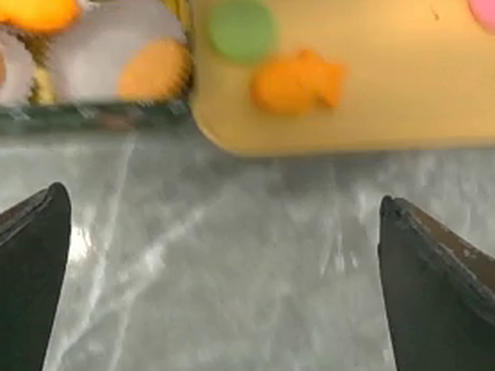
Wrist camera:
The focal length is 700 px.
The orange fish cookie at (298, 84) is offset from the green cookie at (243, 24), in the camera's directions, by 3 centimeters right, 4 centimeters down and 1 centimeter back.
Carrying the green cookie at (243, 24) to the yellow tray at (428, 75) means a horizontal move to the right in the frame.
